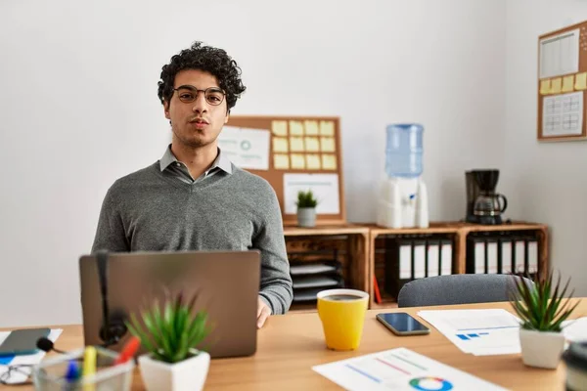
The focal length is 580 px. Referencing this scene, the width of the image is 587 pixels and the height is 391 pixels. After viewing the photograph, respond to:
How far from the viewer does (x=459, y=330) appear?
4.26 ft

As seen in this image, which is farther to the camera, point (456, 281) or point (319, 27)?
point (319, 27)

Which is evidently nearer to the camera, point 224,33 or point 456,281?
point 456,281

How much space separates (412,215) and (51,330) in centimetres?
209

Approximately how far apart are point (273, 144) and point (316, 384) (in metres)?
2.20

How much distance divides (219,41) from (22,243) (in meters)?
1.45

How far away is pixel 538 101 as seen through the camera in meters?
3.12

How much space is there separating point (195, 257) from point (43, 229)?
7.20 feet

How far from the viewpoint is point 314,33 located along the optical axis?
3.16 metres

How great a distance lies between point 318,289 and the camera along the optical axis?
291cm

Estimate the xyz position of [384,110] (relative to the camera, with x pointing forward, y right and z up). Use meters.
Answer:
(3.26, 0.52, 0.48)

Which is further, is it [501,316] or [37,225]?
[37,225]

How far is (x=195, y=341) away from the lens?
3.03 feet

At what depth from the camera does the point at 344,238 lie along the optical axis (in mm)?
3186

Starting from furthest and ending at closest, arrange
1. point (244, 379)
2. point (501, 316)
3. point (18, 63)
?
1. point (18, 63)
2. point (501, 316)
3. point (244, 379)

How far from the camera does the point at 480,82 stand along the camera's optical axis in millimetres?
3381

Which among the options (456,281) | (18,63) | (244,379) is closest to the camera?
(244,379)

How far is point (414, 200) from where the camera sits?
9.92ft

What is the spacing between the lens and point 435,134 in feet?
11.0

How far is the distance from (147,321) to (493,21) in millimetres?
3082

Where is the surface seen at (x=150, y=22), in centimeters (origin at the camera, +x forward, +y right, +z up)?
(298, -74, 89)

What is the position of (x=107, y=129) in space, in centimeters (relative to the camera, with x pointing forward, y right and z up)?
(296, -96, 34)

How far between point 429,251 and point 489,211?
0.41 meters
